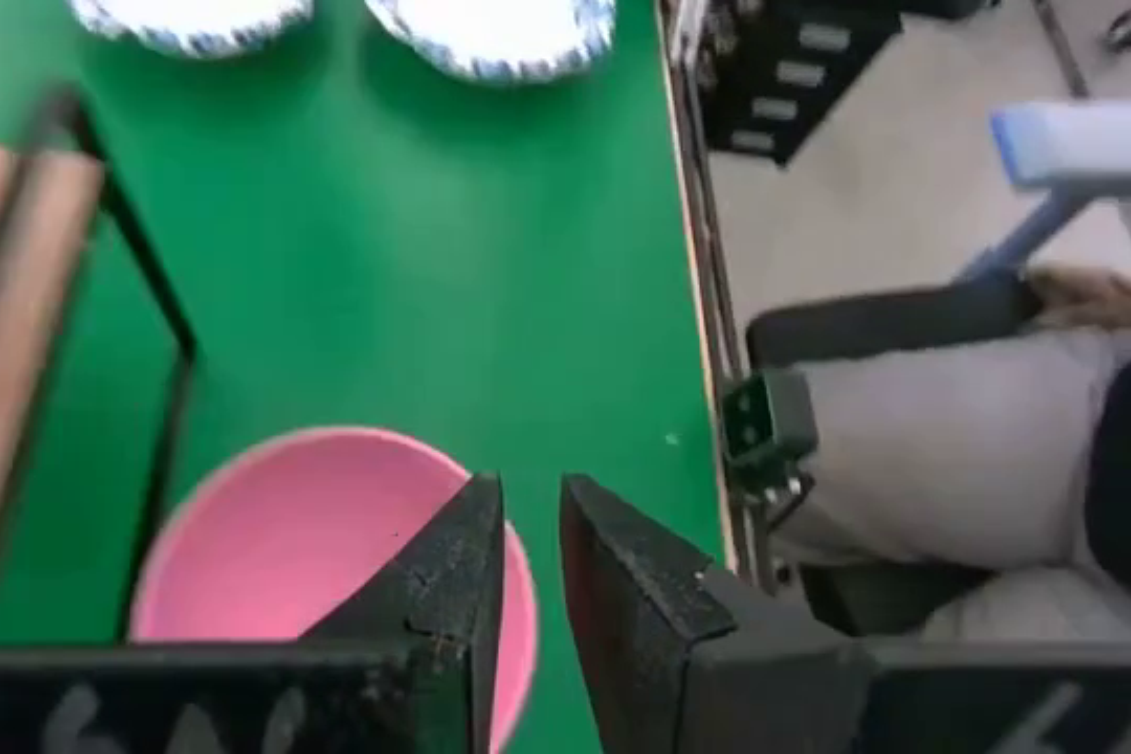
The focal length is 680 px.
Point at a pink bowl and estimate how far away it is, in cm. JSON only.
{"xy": [294, 522], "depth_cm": 30.8}
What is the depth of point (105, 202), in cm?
25.1
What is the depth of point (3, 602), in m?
0.303
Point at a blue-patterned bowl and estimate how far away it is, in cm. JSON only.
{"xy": [514, 34], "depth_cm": 49.9}
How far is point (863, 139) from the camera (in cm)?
190.7
